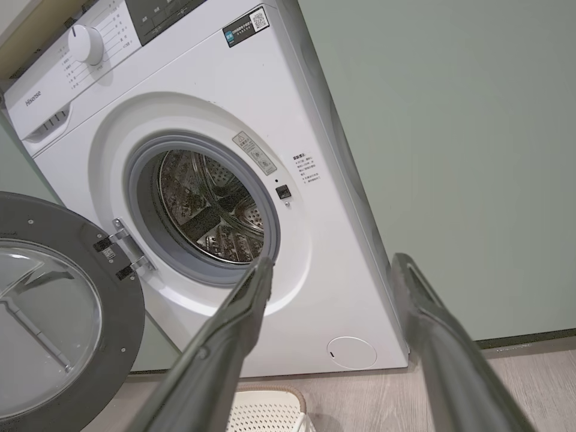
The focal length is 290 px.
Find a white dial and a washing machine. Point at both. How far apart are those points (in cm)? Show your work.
White dial: pixel (86, 42), depth ≈ 43.0 cm
Washing machine: pixel (171, 110), depth ≈ 48.0 cm
Offset in the image plane ≈ 14.4 cm
Depth offset = 48.0 - 43.0 = 5.0 cm
Straight-line distance = sqrt(offset in the image plane^2 + depth offset^2) = sqrt(14.4^2 + 5.0^2) = 15.2 cm
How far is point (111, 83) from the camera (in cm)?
47.0
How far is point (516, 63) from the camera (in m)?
0.359
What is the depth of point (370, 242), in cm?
51.8
